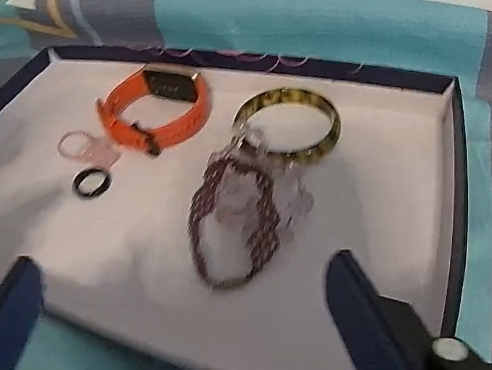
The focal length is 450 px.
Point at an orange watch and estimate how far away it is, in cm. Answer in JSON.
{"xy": [151, 82], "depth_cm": 29.4}
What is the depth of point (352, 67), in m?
0.240
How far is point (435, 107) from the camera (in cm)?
22.6
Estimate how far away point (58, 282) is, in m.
0.206
